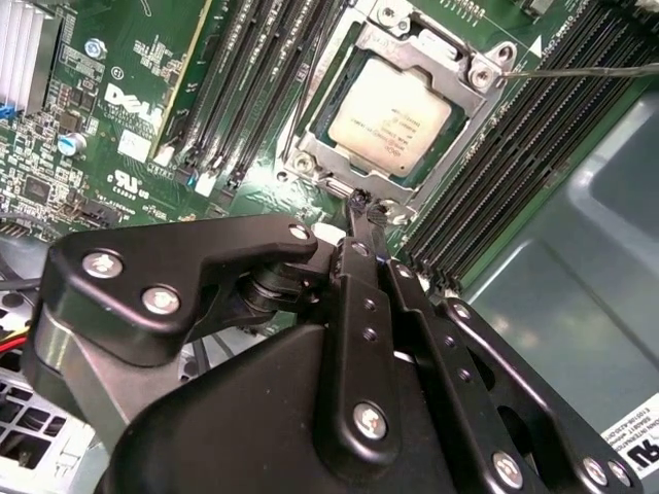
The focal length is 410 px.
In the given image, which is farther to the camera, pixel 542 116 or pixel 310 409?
pixel 542 116

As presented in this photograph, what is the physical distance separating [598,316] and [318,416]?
0.133m

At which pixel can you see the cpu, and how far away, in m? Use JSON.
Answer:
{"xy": [391, 115], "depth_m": 0.173}

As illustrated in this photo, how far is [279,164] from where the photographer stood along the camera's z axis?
191 millimetres

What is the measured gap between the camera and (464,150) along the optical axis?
0.188 metres

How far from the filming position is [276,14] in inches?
6.28

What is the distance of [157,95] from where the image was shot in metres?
0.177

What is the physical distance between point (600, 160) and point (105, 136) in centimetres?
22.9

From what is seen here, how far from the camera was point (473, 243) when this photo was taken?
210mm

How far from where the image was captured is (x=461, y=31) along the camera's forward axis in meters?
0.164

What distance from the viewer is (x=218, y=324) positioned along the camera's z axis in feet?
0.335

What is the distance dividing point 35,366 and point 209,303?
0.035 meters

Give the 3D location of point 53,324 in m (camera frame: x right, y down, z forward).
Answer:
(-0.046, 0.013, 0.067)

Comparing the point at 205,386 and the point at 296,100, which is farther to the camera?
the point at 296,100

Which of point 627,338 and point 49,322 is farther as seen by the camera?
point 627,338

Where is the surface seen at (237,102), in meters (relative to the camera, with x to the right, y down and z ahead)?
(-0.039, -0.062, 0.176)

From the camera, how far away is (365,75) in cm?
16.6
